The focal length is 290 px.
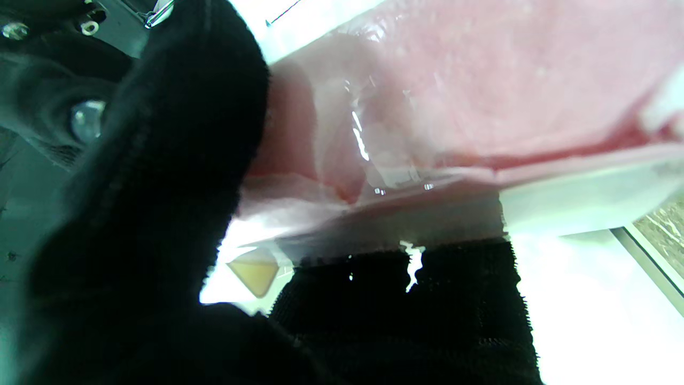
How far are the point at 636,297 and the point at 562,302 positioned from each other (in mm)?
91

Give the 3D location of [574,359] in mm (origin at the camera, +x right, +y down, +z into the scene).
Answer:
(332, 235, 418)

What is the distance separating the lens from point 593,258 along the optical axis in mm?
461

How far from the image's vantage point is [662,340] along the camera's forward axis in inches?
15.02

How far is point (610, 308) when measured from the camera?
1.392ft

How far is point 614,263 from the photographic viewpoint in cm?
44.3

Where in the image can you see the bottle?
(454, 107)

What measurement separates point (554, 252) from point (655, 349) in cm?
16.9

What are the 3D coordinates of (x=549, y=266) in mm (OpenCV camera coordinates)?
(340, 116, 485)

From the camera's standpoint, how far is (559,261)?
48.2cm

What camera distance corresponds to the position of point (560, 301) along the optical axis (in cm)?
45.7

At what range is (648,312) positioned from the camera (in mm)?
401

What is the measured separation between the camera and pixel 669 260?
0.35m
